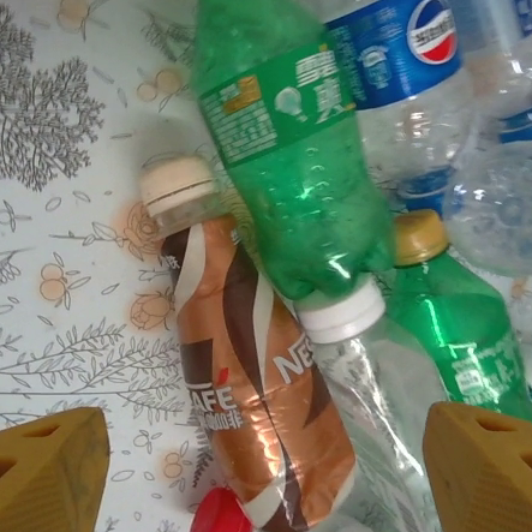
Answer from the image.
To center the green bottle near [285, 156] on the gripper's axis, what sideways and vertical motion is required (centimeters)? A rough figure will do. right by 1, up by 3
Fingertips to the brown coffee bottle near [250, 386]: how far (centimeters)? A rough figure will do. 10
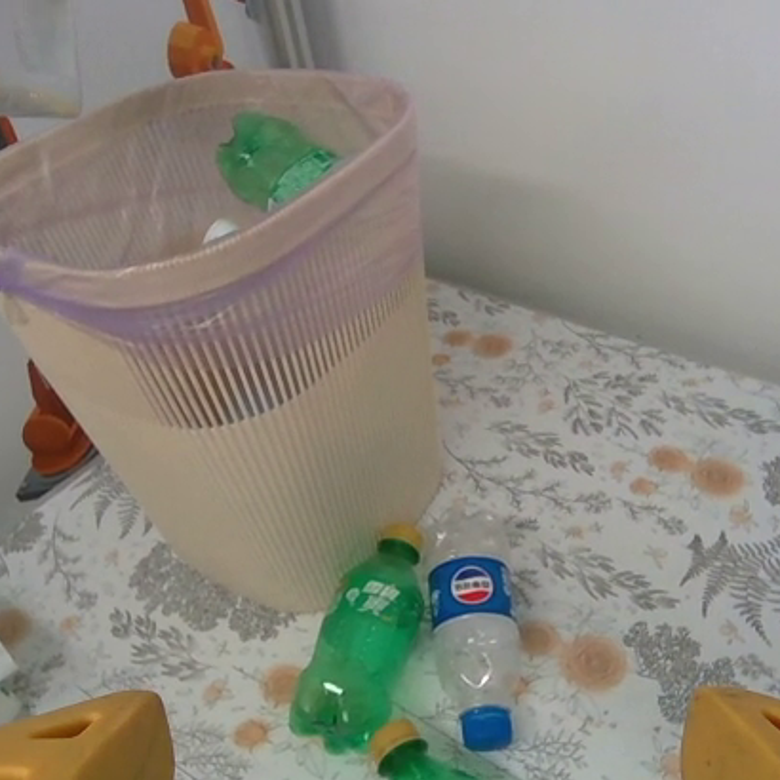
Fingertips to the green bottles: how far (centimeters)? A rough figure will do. 38
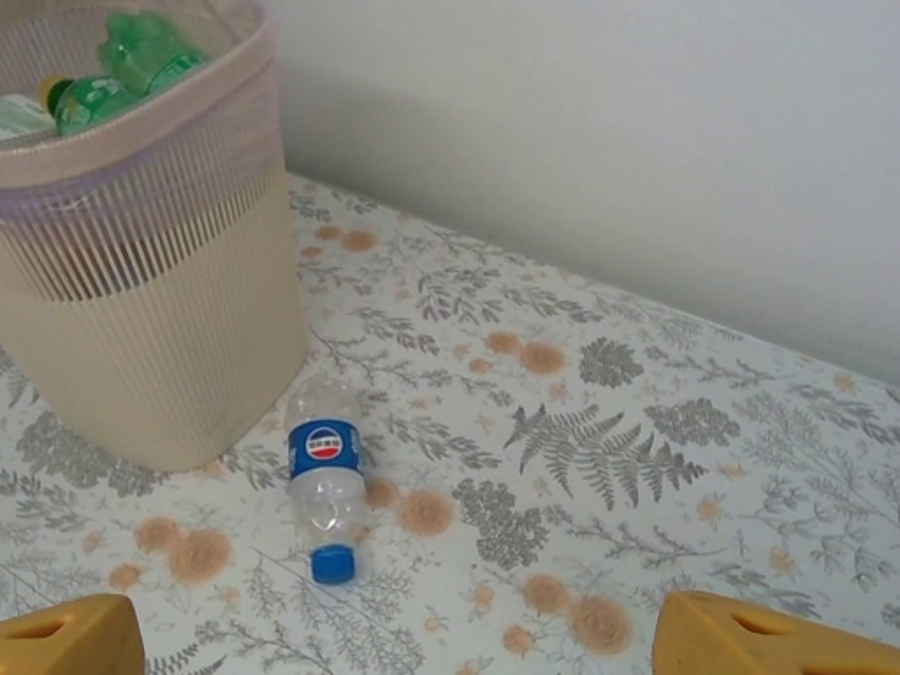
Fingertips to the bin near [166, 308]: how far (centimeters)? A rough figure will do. 40
